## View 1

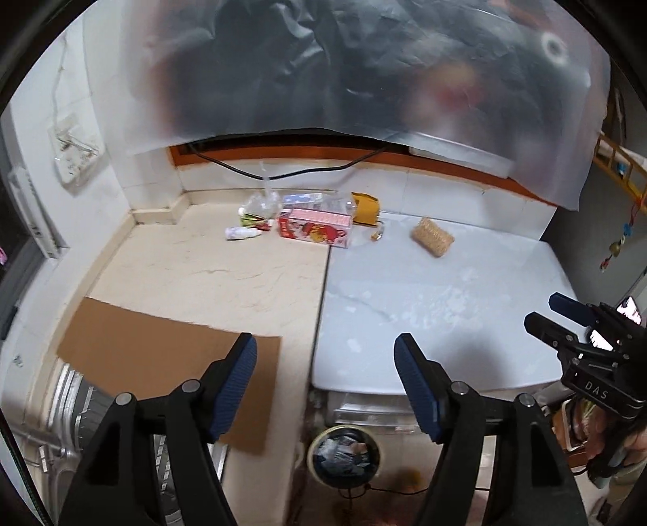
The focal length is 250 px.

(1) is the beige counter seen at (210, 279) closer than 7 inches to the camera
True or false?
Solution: False.
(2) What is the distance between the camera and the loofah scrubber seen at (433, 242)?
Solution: 17.0 inches from the camera.
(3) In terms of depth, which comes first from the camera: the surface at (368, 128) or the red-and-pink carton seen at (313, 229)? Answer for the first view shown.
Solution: The surface at (368, 128) is the nearer one.
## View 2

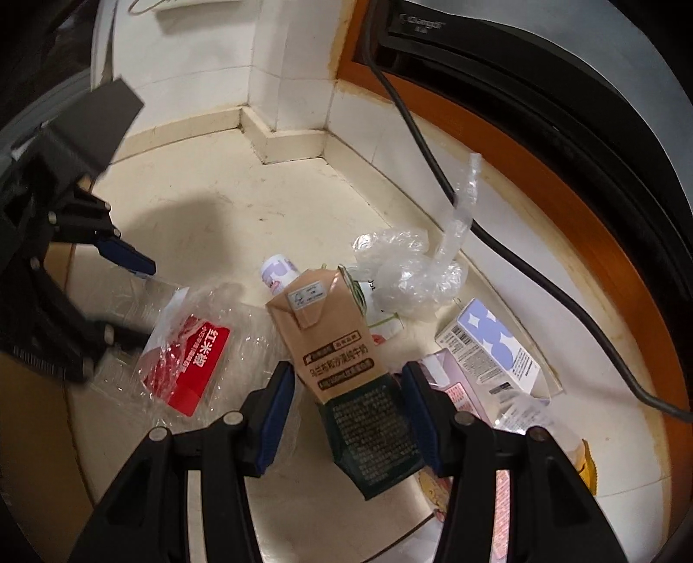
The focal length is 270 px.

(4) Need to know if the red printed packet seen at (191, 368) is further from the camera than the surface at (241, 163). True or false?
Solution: False.
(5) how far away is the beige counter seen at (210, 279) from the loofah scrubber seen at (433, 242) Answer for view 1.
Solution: Straight line: 16.1 inches.
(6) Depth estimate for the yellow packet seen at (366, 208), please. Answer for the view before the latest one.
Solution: The depth is 18.4 inches.
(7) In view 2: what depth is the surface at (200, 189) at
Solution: Approximately 9.5 inches.
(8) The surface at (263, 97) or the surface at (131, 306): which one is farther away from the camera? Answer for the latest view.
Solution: The surface at (263, 97) sits farther back.
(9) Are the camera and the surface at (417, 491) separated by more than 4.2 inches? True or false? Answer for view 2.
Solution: True.
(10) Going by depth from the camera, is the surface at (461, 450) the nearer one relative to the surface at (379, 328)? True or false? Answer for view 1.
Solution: True.
